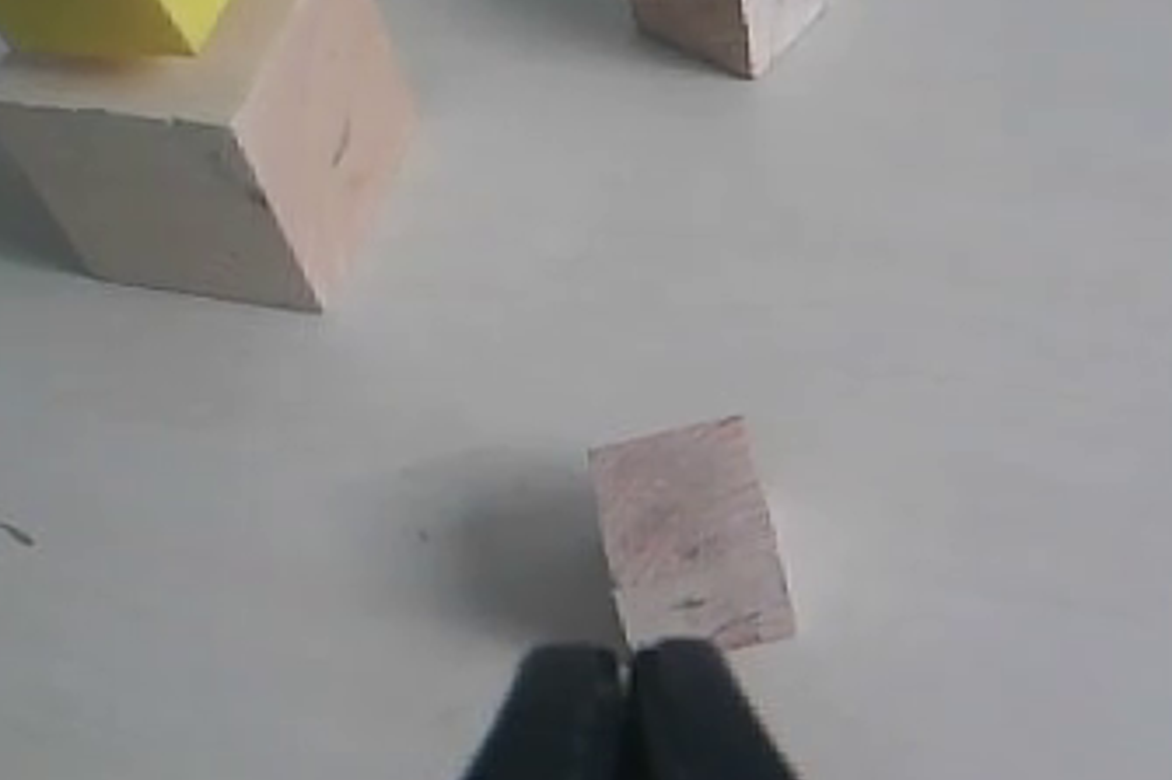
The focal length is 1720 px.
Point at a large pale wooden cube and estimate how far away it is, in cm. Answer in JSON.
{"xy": [225, 169], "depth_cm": 45.6}
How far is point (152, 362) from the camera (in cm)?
50.2
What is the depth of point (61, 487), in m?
0.479
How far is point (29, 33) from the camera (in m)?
0.449
